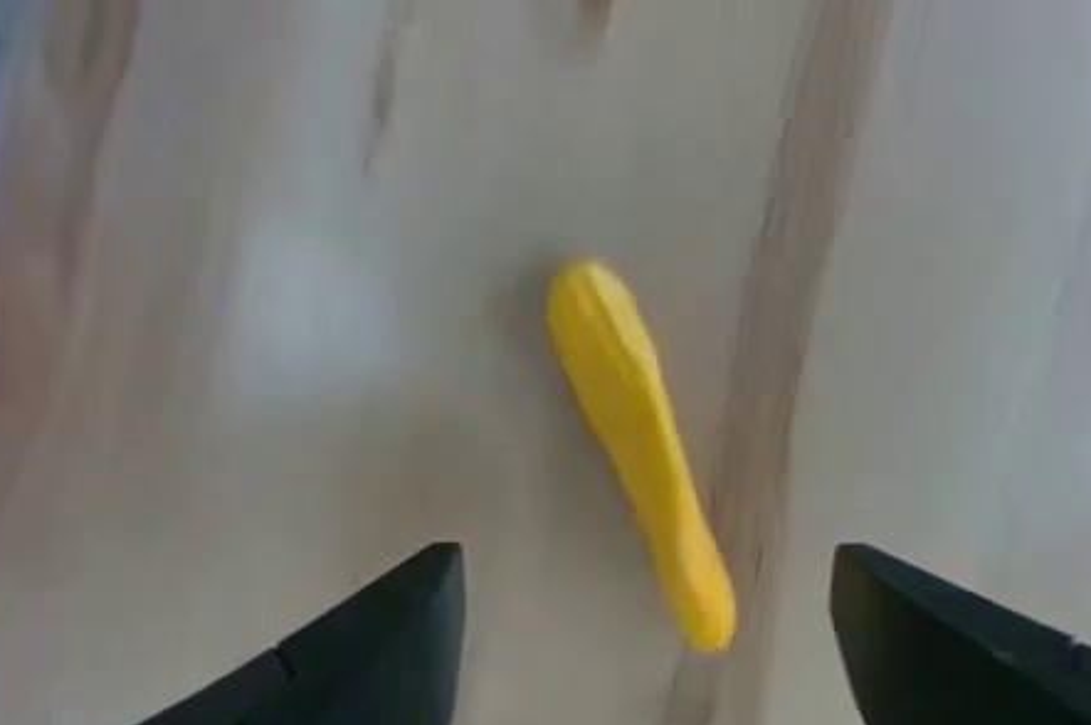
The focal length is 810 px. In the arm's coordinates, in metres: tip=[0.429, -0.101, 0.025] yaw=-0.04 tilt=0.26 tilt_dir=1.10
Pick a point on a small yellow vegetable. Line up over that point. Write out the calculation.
Small yellow vegetable: at (593, 319)
Going straight down, the gripper lands at: (644, 535)
Offset right in the picture: about -0.009 m
Offset up in the picture: about 0.035 m
Picture right, in the arm's axes = (cos(yaw), sin(yaw)) = (cos(-0.04), sin(-0.04)) = (0.999, -0.040)
Picture up, in the arm's axes = (-sin(yaw), cos(yaw)) = (0.040, 0.999)
Move = offset right * picture right + offset up * picture up = -0.009 * (0.999, -0.040) + 0.035 * (0.040, 0.999) = (-0.008, 0.035) m
New position = tip + move = (0.429, -0.101) + (-0.008, 0.035) = (0.421, -0.066) m
Distance to move = sqrt((-0.008)^2 + 0.035^2) = 0.036 m
Lined up before the move (within 0.02 m)? 0.036 >= 0.02, so no
